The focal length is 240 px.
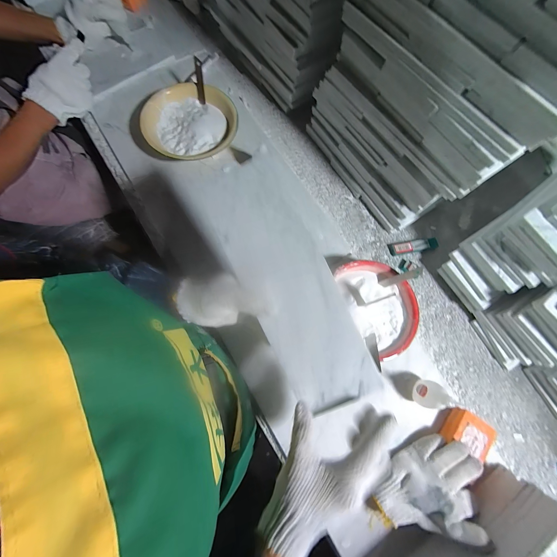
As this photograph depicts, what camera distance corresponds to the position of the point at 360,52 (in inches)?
14.40

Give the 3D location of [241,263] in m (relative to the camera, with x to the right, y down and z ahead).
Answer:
(-0.043, -0.018, 0.286)

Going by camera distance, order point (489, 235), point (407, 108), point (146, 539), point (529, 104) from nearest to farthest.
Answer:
point (146, 539) < point (529, 104) < point (407, 108) < point (489, 235)

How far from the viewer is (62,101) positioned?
0.49 meters

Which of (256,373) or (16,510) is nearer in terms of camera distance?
(16,510)

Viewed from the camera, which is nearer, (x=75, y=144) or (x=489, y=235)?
(x=489, y=235)

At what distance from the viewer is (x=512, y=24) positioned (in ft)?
0.82

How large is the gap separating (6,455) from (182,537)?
12.1 centimetres

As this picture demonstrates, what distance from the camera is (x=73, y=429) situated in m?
0.15

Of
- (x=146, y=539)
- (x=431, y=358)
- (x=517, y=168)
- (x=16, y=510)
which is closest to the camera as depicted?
(x=16, y=510)

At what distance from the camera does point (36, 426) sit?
0.463 feet

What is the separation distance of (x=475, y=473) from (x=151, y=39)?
1099mm

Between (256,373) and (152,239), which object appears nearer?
(256,373)

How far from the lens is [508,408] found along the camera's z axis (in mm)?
444

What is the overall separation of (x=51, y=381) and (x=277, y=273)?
0.20m

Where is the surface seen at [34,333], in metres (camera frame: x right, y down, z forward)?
(-0.165, 0.037, 0.165)

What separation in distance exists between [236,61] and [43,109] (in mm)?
427

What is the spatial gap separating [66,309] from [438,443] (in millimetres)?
524

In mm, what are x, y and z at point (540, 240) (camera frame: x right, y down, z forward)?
(374, -55, 348)

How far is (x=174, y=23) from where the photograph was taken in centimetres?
62.7

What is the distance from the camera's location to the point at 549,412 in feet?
1.46

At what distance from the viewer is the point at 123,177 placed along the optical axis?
51.2 cm

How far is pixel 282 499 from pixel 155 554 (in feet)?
0.42
